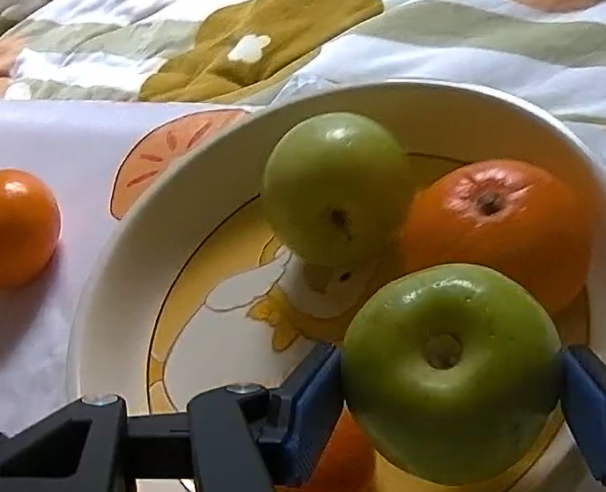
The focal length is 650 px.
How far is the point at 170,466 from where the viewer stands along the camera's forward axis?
0.10 metres

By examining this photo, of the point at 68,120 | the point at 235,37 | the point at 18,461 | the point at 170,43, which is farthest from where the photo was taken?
the point at 170,43

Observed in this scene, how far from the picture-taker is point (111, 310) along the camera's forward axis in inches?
9.65

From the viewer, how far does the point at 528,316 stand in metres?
0.12

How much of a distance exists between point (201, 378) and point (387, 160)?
0.341 ft

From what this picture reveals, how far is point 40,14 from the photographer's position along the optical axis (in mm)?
1057

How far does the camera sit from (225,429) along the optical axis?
9.1 centimetres

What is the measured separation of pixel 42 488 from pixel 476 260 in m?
0.14

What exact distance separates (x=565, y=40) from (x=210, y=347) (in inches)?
19.00

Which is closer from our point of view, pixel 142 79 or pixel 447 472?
pixel 447 472

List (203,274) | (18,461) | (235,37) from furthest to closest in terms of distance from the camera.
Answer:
(235,37) → (203,274) → (18,461)

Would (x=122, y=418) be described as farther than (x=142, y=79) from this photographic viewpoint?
No

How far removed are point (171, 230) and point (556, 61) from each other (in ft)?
1.42

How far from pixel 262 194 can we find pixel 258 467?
0.16m

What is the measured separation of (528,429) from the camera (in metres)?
0.12

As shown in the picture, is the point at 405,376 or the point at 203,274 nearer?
the point at 405,376

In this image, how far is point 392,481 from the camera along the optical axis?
0.621 feet

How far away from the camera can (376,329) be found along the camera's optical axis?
12.9 cm

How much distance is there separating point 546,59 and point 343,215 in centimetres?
42.8

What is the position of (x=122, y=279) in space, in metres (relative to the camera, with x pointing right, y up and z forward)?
(-0.072, -0.014, 0.253)

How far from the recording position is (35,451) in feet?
0.28

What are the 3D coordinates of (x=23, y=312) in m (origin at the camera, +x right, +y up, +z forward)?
(-0.140, -0.034, 0.304)

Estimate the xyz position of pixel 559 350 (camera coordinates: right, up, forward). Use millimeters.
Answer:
(50, -22, 123)
